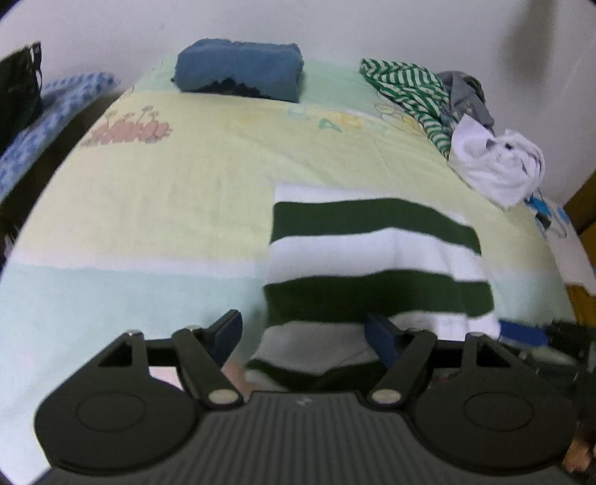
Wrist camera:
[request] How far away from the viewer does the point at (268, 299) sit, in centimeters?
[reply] 16 cm
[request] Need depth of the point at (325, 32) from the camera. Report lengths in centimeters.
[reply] 45 cm
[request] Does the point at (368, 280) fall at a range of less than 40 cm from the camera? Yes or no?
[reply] Yes
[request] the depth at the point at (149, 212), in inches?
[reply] 8 in
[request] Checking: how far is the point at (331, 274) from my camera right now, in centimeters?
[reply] 17 cm
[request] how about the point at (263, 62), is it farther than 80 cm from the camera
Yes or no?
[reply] No
